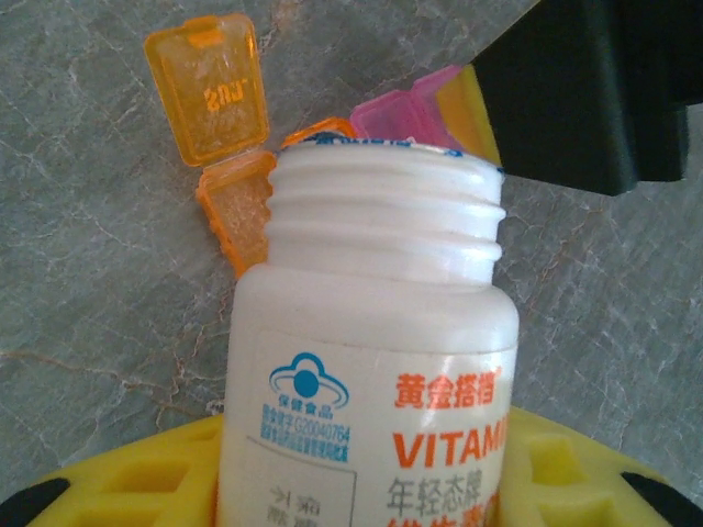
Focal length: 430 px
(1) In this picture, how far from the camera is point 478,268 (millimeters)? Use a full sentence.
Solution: Point 478,268 sits 60 millimeters from the camera.
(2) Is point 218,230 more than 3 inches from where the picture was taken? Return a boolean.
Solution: true
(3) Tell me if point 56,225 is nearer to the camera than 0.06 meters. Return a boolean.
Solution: false
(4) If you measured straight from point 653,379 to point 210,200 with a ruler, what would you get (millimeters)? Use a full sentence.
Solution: In the real scene, point 653,379 and point 210,200 are separated by 235 millimeters, point to point.
